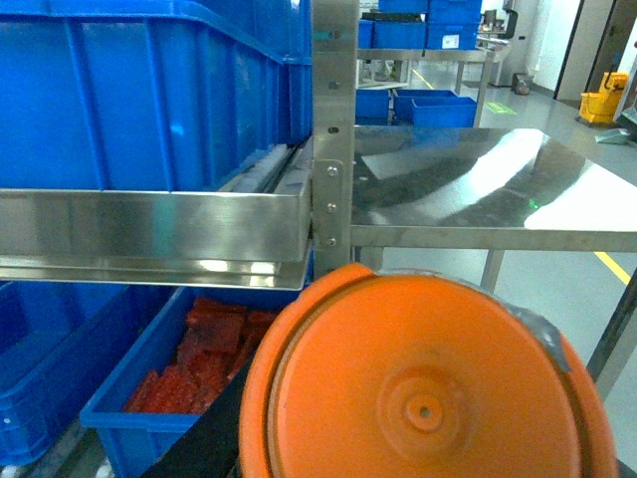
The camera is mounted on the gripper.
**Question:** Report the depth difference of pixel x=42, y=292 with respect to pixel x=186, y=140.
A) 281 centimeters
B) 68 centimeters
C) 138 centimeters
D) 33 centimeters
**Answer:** B) 68 centimeters

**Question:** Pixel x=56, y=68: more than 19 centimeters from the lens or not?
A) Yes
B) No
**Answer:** A) Yes

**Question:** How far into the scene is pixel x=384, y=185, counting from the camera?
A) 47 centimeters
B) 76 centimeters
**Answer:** B) 76 centimeters

